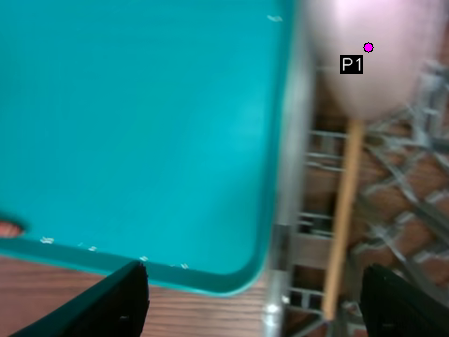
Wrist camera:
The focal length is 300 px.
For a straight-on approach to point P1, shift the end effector 0.039 metres to the right and 0.066 metres up.
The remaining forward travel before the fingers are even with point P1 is 0.041 metres.
